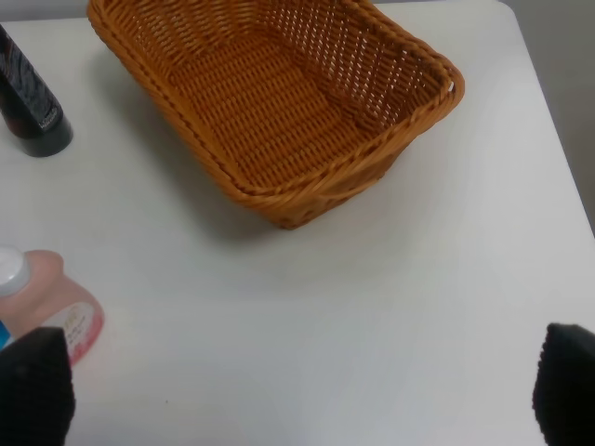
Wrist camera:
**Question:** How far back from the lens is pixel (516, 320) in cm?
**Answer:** About 41.5 cm from the camera.

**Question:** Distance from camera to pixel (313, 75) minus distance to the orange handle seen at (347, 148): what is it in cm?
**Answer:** No orange handle in view, so I can't say.

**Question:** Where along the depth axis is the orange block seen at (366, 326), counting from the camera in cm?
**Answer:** This photo doesn't show any orange block.

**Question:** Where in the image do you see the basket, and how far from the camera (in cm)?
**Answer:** (271, 102), 52.1 cm

